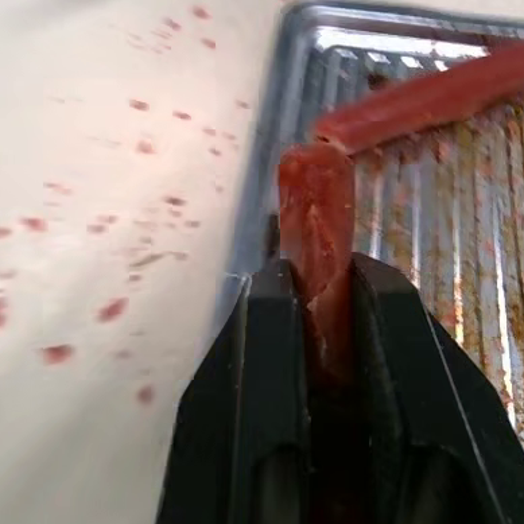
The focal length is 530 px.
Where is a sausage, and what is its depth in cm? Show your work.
Location: (453, 94)
Edge pixels: (427, 76), (444, 123)
Span in the image = √((444 - 427)² + (123 - 76)²) = 50 px
True span ≈ 1.6 cm
Distance = focal length × true span / span in the image = 530 × 1.6 / 50 = 17.0 cm
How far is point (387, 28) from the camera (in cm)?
20.2
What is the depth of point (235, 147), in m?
0.178
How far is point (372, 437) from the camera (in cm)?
6.7
